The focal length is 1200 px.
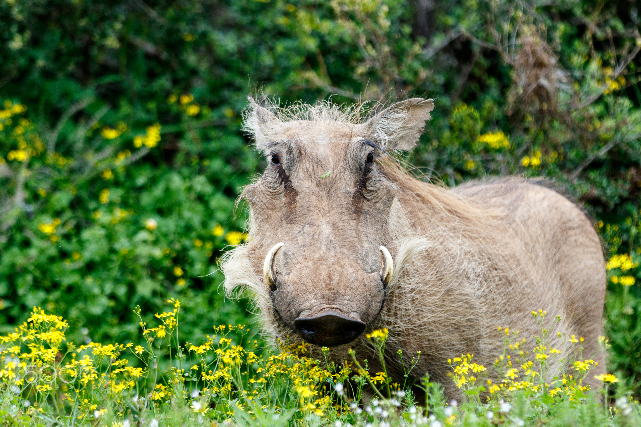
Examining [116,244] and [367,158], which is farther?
[116,244]

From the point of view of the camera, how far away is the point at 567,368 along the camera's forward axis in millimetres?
6895

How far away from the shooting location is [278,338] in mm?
5746

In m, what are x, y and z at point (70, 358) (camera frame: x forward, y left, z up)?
(7.26, 1.51, -0.88)

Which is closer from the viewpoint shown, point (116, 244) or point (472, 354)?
point (472, 354)

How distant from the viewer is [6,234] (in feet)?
31.8

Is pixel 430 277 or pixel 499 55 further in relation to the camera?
pixel 499 55

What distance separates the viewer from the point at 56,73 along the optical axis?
40.0ft

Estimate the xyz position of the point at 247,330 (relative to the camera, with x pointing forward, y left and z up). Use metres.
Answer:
(5.96, 0.36, -0.58)

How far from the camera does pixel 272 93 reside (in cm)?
1104

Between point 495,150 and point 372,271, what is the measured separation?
18.0ft

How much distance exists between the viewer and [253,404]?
4.48 metres

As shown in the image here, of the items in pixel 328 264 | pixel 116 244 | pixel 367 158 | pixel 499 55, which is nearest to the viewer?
pixel 328 264

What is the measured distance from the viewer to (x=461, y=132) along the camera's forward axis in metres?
10.4

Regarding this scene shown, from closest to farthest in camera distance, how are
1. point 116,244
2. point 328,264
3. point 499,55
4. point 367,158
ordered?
point 328,264, point 367,158, point 116,244, point 499,55

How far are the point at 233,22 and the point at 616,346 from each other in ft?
24.5

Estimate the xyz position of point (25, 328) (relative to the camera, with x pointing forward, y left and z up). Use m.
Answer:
(5.34, 1.32, -0.51)

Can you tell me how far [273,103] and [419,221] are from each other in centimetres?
131

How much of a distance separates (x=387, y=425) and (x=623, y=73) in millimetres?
7108

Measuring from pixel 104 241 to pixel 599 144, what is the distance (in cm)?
395

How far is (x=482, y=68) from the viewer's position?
11406 mm

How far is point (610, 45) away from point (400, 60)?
213 cm

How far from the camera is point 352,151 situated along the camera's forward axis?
17.7 ft
